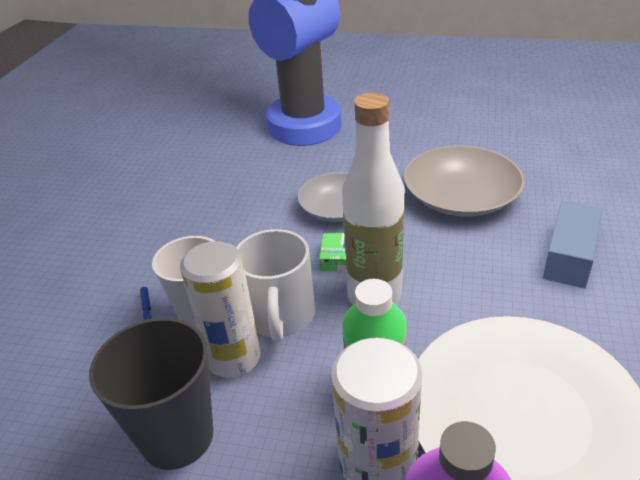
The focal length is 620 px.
### Estimate depth: the can at 222,307.
around 54.0 cm

### What is the depth value of the surface at 317,306?
around 67.1 cm

### What's the distance to the surface at 574,430 from the camera position?
around 52.7 cm

### Given the bottle at 373,202 and the surface at 481,162, return the one farther from the camera.
the surface at 481,162

### Identify the one closer to the camera: the mug at 279,289 or the surface at 173,436.
the surface at 173,436

### How far into the scene is the surface at 236,295, counting from the camera?
around 54.2 cm

### Depth reading at the surface at 182,251?
around 65.2 cm

